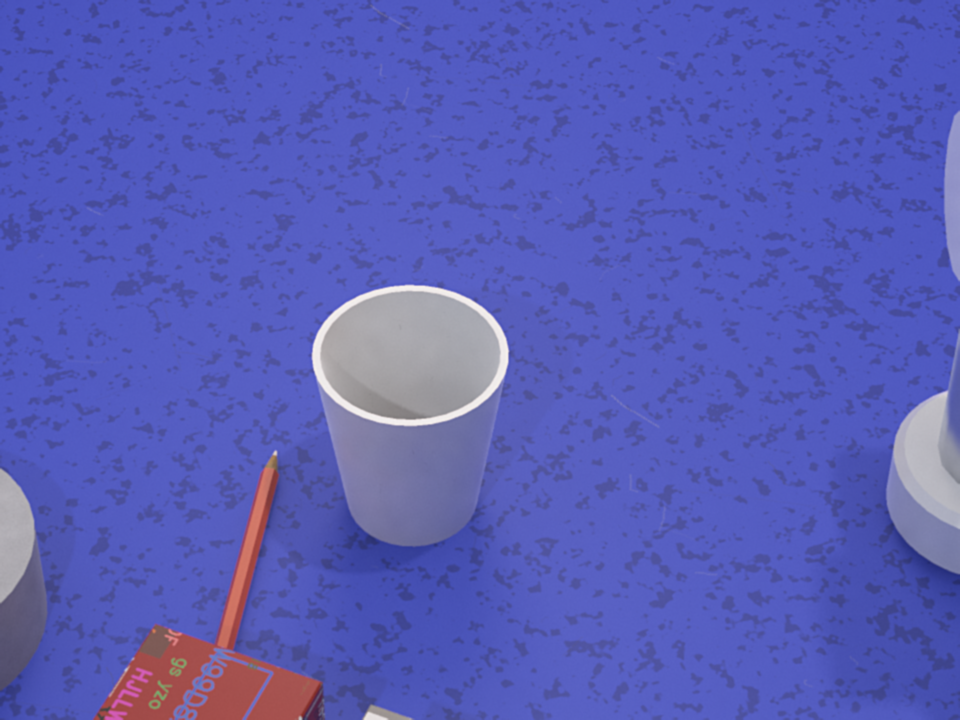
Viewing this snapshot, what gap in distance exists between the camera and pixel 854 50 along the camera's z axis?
4.499ft

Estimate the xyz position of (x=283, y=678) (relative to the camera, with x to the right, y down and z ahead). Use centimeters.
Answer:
(-7.2, 11.7, 99.4)

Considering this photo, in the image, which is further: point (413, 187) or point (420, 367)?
point (413, 187)

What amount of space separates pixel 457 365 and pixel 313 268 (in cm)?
14.4

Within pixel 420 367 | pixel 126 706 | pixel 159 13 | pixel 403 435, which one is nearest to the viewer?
pixel 126 706

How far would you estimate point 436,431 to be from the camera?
1.075m

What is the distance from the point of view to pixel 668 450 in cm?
117.9

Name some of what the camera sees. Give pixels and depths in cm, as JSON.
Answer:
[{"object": "cup", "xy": [411, 379], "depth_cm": 115.1}]

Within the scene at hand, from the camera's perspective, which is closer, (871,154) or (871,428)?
(871,428)

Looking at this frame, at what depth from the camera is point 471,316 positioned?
3.669ft

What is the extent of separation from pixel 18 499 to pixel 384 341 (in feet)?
0.541

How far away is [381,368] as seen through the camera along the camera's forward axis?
3.752ft

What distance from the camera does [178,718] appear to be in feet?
3.220

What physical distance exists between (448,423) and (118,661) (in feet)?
0.546

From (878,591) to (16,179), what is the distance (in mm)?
462

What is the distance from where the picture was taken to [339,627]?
1109 millimetres

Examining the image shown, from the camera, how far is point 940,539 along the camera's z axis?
1119 mm

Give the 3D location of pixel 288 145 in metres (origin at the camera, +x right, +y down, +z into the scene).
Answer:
(-0.093, -0.104, 1.317)
